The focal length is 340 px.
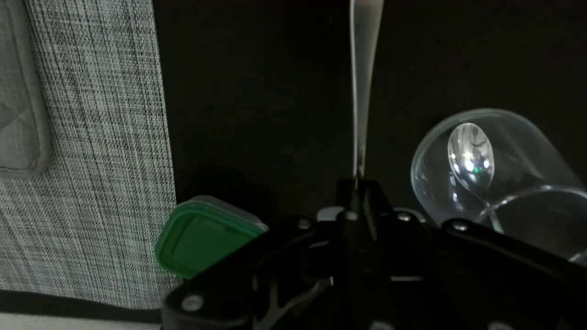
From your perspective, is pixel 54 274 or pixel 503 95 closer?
pixel 503 95

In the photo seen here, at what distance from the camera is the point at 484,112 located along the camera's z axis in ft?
0.838

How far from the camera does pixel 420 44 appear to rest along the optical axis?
0.762ft

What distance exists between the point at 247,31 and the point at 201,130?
0.289 ft

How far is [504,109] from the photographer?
25.5 cm

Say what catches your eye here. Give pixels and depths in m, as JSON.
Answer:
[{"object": "black counter", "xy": [257, 115], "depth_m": 0.265}, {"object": "gray placemat", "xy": [105, 138], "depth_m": 0.280}]

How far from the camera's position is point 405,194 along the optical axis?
30.1 cm

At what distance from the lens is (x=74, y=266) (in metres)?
0.363

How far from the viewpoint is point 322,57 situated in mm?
240

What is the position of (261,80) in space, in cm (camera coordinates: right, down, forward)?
(-2.6, -6.4, 25.0)

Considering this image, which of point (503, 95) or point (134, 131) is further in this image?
point (134, 131)

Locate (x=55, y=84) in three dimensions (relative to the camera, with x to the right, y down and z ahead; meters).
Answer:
(-0.182, -0.062, 0.255)

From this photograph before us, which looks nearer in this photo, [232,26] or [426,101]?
[232,26]

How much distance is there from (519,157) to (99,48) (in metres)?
0.326

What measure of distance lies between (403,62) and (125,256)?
325mm

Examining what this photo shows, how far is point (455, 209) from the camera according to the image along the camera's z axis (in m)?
0.274

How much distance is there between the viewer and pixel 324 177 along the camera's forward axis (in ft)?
0.966

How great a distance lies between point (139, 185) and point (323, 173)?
0.167 meters
